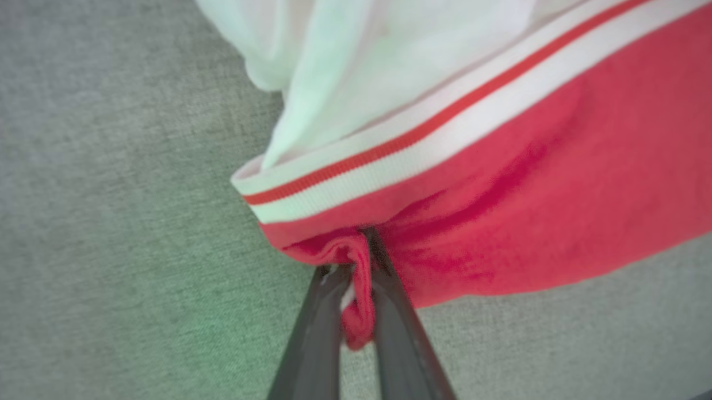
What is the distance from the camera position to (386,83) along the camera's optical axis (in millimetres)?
81

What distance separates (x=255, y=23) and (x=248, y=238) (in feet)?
0.207

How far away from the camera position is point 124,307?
0.309 ft

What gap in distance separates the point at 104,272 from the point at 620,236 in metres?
0.185

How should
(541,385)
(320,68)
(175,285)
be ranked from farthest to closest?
1. (541,385)
2. (175,285)
3. (320,68)

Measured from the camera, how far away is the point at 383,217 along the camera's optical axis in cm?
8.6

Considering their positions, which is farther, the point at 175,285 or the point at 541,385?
the point at 541,385

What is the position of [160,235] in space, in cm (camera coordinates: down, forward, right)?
(1.2, 9.0, -6.3)

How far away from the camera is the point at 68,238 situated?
0.088 metres

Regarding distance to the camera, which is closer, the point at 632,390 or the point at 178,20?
the point at 178,20

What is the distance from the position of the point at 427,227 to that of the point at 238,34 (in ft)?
0.263

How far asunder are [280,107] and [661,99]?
13.5 cm

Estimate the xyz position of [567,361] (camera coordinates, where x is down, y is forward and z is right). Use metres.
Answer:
(0.073, 0.125, 0.095)

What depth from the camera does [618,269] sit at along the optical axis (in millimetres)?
117

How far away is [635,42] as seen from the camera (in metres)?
0.088

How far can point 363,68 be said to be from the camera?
78mm

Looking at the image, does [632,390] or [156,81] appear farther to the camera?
[632,390]

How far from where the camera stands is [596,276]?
0.355 ft

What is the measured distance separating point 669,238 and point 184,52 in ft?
0.616

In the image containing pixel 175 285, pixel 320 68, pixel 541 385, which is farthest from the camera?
pixel 541 385

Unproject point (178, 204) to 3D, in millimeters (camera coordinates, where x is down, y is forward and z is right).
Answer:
(1, 89, -57)

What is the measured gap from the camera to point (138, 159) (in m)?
0.085

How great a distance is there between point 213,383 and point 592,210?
0.506 feet
